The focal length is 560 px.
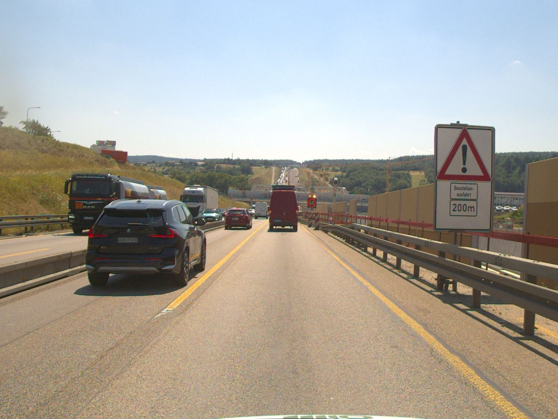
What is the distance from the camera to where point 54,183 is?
4991 centimetres

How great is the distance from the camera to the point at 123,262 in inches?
383

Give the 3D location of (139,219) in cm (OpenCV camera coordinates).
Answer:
(-265, 18, 1079)

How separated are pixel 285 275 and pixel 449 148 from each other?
14.5 ft

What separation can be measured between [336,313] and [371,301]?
1460 mm

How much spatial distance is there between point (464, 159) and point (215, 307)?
18.8 ft

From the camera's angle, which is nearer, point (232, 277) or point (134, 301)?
point (134, 301)

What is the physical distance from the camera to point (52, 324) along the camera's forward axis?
7320mm

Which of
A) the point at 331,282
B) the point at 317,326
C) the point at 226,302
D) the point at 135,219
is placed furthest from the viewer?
the point at 331,282

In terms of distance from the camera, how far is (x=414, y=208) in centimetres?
3421

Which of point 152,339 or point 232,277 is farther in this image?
point 232,277

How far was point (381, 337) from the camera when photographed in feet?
22.3

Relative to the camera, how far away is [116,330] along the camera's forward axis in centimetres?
701

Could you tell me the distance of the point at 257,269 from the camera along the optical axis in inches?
557

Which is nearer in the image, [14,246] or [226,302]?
[226,302]

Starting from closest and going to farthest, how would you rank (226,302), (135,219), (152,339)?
(152,339) → (226,302) → (135,219)

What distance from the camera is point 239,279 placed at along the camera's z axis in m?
12.2

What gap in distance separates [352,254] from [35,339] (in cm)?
1364

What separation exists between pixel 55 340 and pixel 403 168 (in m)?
7.20

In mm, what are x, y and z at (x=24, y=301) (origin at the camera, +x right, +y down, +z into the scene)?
(-4076, 1394, 9162)

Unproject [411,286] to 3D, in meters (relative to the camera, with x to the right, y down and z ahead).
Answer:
(2.69, 1.49, 11.36)

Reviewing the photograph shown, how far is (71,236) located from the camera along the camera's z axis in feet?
92.7

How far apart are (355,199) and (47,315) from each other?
56.9 meters
